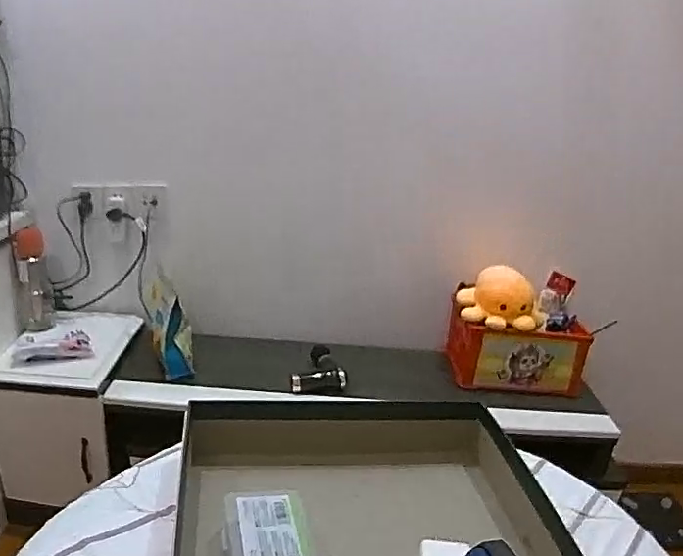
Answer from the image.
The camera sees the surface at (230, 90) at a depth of 1.38 metres.
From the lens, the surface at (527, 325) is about 1.34 metres away.
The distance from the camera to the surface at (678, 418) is 1.69 metres.
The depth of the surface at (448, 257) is 1.52 metres.
